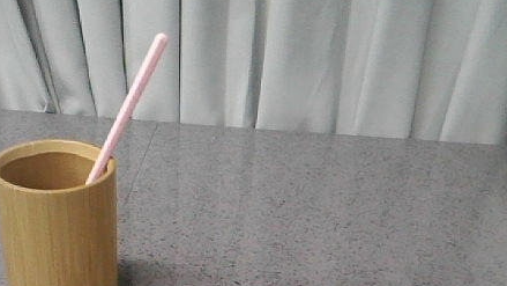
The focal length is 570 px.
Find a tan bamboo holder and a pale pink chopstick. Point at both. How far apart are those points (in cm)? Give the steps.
Tan bamboo holder: pixel (56, 219), depth ≈ 36.4 cm
Pale pink chopstick: pixel (161, 39), depth ≈ 38.4 cm
Difference across the image ≈ 13.7 cm
Depth difference = 38.4 − 36.4 = 2.0 cm
Total distance = √(difference across the image² + depth difference²) = √(13.7² + 2.0²) = 13.8 cm
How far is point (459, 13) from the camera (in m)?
0.725
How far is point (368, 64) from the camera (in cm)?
75.0
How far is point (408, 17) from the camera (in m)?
0.719
